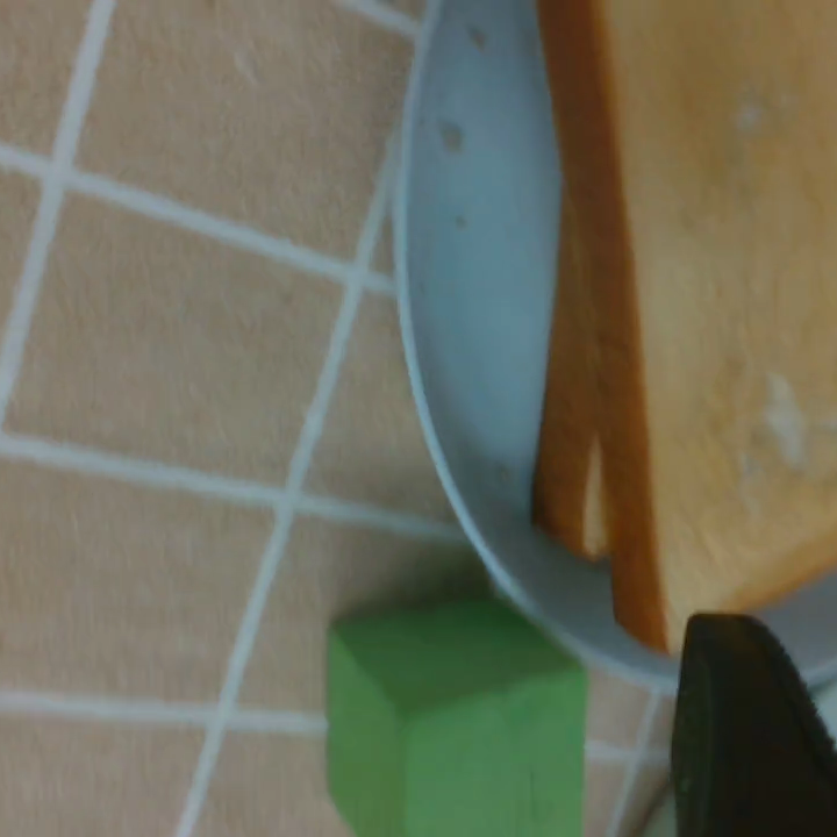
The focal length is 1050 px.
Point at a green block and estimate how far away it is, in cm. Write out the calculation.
Pixel: (453, 684)
Edge pixels: (328, 718), (584, 718)
Apparent size = 584 - 328 = 256 px
Real size ~ 4.6 cm
Depth = focal length * real size / apparent size = 1050 * 4.6 / 256 = 18.9 cm
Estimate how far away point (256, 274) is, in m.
0.171
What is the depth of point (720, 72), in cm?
15.9
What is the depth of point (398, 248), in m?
0.162
